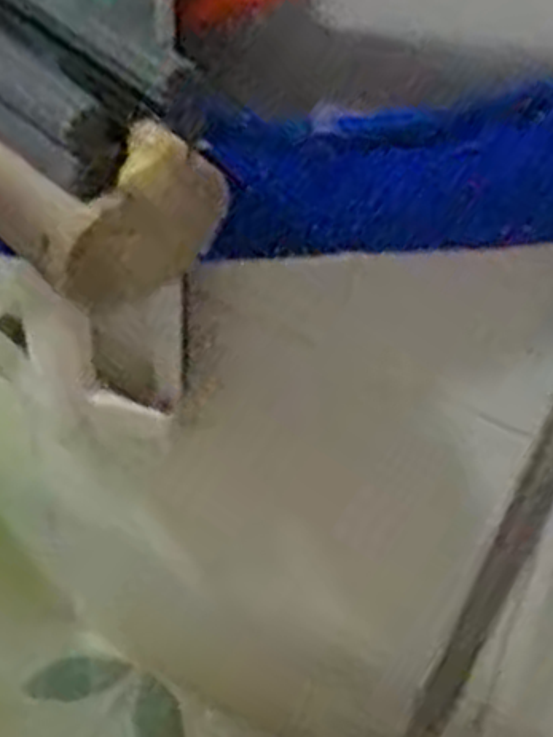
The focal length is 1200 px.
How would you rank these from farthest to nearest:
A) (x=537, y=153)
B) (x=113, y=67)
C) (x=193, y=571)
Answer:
(x=193, y=571), (x=537, y=153), (x=113, y=67)

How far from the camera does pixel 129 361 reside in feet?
1.863

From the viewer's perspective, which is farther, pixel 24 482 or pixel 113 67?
pixel 24 482

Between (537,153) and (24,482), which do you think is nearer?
(537,153)

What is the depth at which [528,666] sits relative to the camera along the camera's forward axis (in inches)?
26.53

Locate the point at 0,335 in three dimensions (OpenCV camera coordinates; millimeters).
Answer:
(-142, -17, 614)

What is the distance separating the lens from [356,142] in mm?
423

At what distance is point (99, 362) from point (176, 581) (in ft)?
0.882

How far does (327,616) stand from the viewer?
74.4cm

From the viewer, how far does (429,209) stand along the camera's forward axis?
42.5cm

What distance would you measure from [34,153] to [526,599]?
40.2 centimetres

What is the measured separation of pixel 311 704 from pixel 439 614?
0.131 meters

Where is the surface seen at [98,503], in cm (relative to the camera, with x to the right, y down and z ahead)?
(-11.9, 9.0, 80.0)

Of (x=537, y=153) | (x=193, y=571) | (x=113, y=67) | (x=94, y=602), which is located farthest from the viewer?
(x=94, y=602)

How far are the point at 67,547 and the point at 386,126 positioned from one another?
0.509 meters

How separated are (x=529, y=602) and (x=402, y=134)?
325 millimetres

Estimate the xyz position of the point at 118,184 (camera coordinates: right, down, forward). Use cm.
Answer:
(-4.7, -5.4, 35.4)

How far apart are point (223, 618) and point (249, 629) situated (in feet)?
0.063

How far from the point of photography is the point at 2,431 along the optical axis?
79.8 centimetres

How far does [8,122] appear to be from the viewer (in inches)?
14.27

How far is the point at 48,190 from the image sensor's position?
363 millimetres

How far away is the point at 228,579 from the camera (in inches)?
30.49

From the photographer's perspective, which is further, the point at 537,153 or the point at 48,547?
the point at 48,547
